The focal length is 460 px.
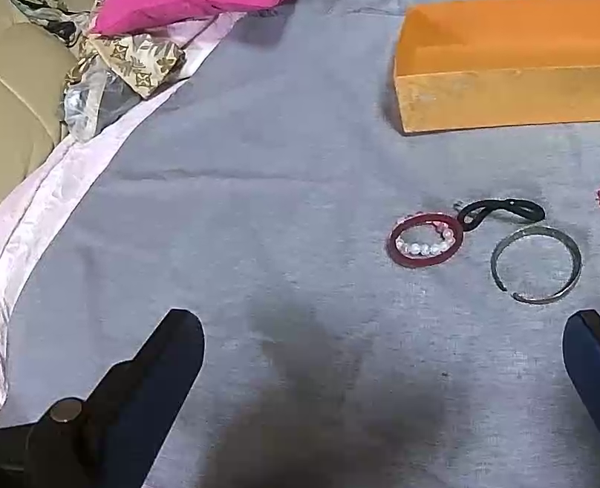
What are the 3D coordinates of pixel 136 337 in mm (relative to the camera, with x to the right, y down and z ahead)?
(-137, 79, 356)

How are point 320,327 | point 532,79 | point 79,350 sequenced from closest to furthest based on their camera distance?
point 320,327 → point 532,79 → point 79,350

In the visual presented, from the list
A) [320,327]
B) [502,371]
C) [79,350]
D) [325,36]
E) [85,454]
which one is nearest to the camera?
[85,454]

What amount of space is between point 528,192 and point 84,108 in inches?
26.93

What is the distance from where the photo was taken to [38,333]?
0.404 metres

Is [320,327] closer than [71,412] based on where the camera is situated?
No

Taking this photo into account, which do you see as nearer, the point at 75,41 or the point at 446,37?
the point at 446,37

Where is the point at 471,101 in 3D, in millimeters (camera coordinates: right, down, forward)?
(152, -127, 372)

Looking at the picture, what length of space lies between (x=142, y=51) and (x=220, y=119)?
1.029 ft

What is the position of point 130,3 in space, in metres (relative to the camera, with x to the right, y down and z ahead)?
(-0.305, -0.389, 0.658)

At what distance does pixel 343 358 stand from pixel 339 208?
13.9 cm

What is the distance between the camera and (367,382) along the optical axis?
0.272m

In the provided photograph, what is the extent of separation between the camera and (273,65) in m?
0.620

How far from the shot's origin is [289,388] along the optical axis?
28.4 cm

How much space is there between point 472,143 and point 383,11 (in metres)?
0.376

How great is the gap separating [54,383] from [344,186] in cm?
32.5

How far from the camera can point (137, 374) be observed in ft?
0.296

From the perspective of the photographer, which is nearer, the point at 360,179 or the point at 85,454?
the point at 85,454

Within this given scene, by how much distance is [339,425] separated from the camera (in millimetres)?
259

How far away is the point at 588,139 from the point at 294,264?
0.916 feet

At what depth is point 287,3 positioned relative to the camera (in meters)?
0.686

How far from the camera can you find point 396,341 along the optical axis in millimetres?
285

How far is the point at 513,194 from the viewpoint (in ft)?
1.074
